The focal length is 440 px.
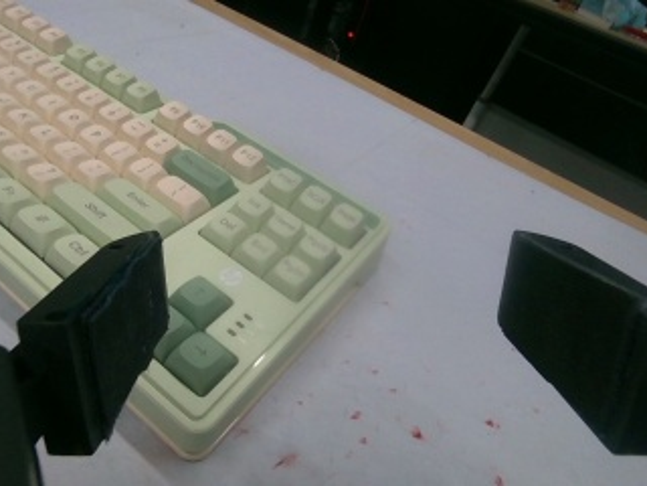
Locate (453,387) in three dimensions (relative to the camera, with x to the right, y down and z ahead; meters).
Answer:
(0.062, 0.069, 0.214)

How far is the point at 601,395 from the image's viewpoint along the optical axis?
0.252 feet

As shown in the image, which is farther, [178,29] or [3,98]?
[178,29]

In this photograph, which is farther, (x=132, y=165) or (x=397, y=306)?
(x=397, y=306)

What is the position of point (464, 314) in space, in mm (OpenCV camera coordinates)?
(80, 41, 256)

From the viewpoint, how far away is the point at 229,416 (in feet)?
0.49

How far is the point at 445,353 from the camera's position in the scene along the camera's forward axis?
9.03 inches

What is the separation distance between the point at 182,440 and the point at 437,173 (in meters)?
0.30

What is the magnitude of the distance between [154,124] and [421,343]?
0.19m

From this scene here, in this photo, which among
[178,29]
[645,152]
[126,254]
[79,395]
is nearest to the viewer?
[79,395]

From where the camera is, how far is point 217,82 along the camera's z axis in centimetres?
38.7

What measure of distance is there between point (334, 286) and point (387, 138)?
233mm

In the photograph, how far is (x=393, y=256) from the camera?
0.28m

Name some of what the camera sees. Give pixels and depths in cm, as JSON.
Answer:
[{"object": "keyboard", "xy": [205, 274], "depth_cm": 18.5}]

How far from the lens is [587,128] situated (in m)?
1.48

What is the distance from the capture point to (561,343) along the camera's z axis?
8.5cm

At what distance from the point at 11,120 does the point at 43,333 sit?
208mm

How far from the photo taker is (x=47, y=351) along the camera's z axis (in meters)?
0.06
